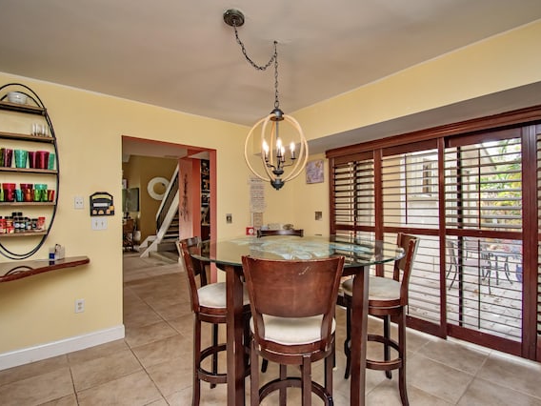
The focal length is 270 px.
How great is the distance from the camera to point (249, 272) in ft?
4.04

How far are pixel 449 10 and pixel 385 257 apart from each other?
1489mm

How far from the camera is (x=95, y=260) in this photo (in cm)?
277

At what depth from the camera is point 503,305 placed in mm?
2205

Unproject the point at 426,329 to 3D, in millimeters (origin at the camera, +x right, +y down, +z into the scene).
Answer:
(1560, 1261, 2660)

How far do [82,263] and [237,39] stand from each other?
7.43 ft

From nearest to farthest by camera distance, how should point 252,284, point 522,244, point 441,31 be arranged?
point 252,284, point 441,31, point 522,244

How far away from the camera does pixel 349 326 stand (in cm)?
207

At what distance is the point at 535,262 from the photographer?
2.04 m

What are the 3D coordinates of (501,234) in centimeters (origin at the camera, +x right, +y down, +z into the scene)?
(196, 27, 222)

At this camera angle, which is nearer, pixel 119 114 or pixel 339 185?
pixel 119 114

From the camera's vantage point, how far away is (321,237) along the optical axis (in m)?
2.73

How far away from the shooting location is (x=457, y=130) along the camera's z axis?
2.40 m

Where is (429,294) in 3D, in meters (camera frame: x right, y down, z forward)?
(1.55, 0.89, 2.59)

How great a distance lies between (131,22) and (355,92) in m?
1.90

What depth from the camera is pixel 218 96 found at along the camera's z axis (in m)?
2.82

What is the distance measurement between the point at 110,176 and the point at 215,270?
1.67 metres

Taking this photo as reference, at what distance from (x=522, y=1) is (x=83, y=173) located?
3.52 m

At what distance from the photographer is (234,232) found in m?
3.77

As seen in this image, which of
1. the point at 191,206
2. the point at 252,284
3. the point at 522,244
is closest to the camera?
the point at 252,284

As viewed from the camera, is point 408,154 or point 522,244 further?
point 408,154

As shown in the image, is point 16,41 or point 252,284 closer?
point 252,284

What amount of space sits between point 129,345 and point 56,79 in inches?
98.7
